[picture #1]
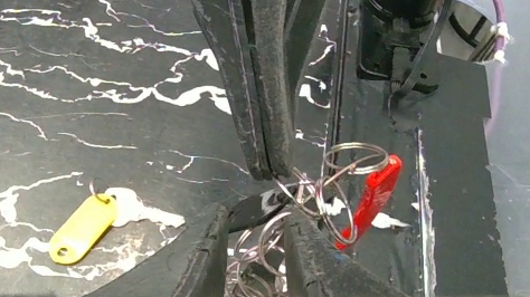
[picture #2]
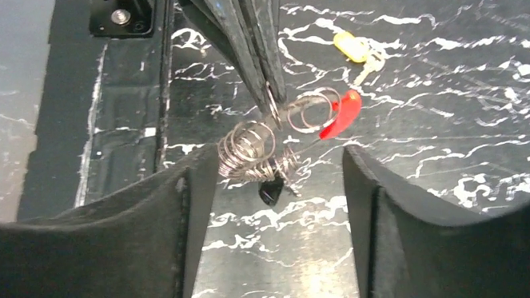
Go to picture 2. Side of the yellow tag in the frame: right.
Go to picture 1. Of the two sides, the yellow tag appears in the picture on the left.
